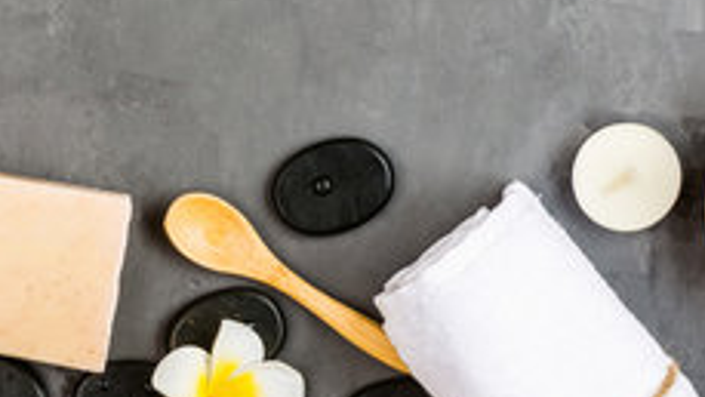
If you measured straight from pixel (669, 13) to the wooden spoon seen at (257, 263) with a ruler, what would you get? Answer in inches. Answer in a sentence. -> Measured point to point, pixel (669, 13) and the wooden spoon seen at (257, 263) are 6.9 inches apart.
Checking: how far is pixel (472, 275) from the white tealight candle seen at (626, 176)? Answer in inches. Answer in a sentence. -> Measured in 3D, the distance from pixel (472, 275) to the white tealight candle seen at (626, 176) is 3.1 inches.
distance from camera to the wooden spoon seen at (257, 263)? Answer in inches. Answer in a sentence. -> From where the picture was taken, the wooden spoon seen at (257, 263) is about 33.8 inches away.
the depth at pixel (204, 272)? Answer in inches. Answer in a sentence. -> From where the picture was taken, pixel (204, 272) is about 34.2 inches away.
